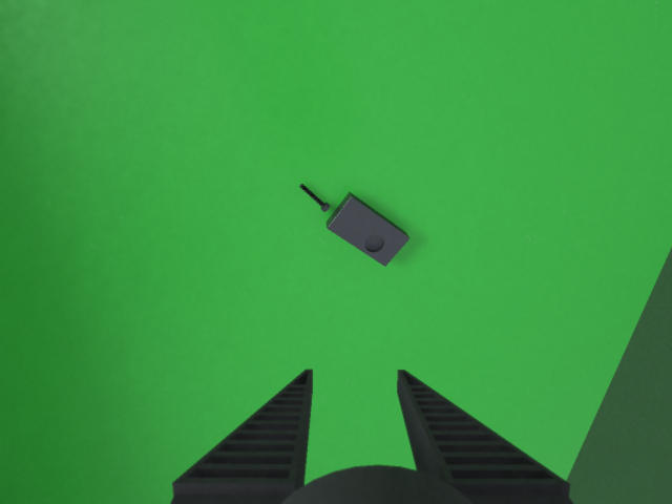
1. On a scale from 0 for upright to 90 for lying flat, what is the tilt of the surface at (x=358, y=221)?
approx. 90 deg
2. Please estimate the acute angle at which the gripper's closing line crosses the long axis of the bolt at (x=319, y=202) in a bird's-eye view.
approx. 44 deg
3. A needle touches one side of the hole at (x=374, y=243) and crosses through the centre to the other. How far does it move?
approx. 2.4 cm
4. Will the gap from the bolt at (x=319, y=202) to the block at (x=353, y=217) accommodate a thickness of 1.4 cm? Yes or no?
no
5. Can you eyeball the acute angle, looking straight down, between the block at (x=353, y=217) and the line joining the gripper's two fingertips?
approx. 36 deg
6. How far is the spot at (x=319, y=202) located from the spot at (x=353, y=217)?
approx. 4.4 cm
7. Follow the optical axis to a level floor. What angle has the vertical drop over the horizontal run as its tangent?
approx. 64 deg
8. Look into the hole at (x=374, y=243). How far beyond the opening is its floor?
approx. 0.7 cm
